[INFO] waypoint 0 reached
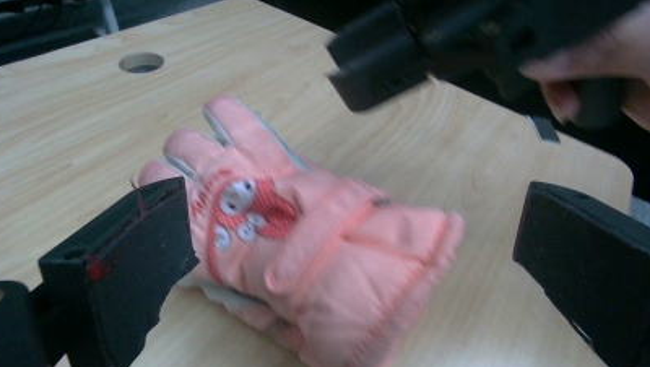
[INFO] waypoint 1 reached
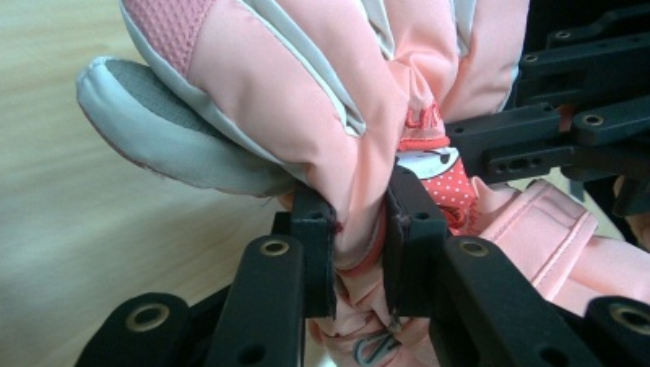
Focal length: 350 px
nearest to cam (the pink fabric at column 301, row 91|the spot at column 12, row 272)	The pink fabric at column 301, row 91.
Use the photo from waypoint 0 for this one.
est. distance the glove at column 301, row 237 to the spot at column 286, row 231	0.5 inches.
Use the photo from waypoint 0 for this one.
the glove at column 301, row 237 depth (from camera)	6.5 inches.
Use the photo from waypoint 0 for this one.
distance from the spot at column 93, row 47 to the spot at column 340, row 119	12.5 inches.
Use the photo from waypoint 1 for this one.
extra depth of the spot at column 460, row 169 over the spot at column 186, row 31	1.0 inches.
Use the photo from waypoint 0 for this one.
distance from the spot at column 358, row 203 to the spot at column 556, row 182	11.0 inches.
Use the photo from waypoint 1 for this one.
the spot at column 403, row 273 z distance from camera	3.1 inches.
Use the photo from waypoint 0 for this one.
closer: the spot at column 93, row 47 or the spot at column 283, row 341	The spot at column 283, row 341.
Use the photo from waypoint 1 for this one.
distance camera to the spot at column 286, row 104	2.9 inches.
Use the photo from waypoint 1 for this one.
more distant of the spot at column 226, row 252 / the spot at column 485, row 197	The spot at column 226, row 252.
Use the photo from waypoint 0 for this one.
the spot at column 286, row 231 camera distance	6.9 inches.
